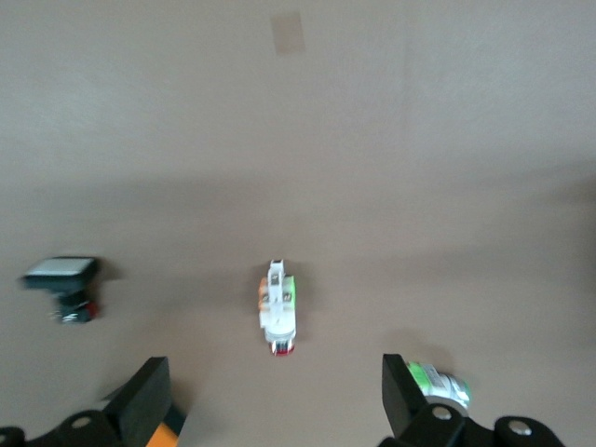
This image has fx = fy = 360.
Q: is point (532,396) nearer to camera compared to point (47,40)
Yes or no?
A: no
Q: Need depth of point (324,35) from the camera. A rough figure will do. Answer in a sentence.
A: The distance from the camera to point (324,35) comes out to 11 in.
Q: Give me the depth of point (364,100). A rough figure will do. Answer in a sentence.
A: Relative to the camera, point (364,100) sits at a depth of 12 in.
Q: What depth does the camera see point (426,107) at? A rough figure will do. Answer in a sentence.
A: Measured from the camera, point (426,107) is 12 in away.
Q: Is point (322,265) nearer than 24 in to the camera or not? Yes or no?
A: yes
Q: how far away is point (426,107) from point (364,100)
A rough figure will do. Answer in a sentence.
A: From point (364,100) to point (426,107) it is 2 in.
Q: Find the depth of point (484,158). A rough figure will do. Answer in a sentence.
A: The range from the camera to point (484,158) is 12 in.
